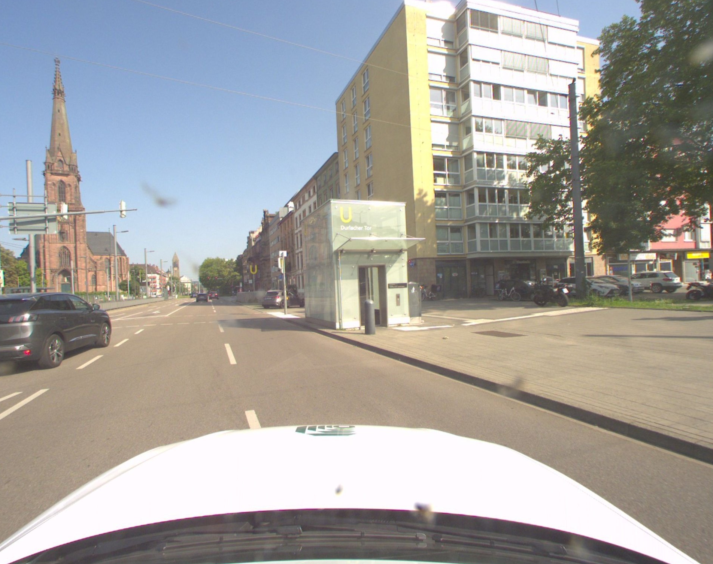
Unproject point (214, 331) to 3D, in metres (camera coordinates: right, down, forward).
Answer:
(-5.62, 1.91, 13.71)

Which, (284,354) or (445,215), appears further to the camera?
(445,215)

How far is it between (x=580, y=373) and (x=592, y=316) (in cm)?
856

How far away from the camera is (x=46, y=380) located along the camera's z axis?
6.28 meters

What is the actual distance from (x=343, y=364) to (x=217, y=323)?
1130 cm

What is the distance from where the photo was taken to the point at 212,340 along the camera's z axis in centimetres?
1116

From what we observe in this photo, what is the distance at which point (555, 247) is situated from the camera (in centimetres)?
3180

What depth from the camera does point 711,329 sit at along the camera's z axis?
391 inches

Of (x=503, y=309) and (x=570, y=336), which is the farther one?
(x=503, y=309)

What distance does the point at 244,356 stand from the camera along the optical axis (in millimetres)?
8487

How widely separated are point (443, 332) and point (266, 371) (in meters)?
6.38

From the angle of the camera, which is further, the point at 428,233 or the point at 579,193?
the point at 428,233

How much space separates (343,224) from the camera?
1210 cm

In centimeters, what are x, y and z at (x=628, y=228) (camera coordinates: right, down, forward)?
(1104, -216, 1617)

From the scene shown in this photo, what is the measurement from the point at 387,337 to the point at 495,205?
2258cm

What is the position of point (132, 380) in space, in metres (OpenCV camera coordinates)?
(-4.06, 1.77, 6.15)

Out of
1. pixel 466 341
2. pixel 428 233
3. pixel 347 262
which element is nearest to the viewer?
pixel 466 341

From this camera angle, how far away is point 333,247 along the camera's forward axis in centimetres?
1192

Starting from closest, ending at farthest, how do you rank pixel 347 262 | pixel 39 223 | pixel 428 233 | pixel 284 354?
pixel 284 354 → pixel 347 262 → pixel 39 223 → pixel 428 233

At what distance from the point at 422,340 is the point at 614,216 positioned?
42.6 ft

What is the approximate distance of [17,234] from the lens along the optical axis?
15.9 meters

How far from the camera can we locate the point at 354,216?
40.3ft

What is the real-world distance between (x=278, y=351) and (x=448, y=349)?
13.3 feet
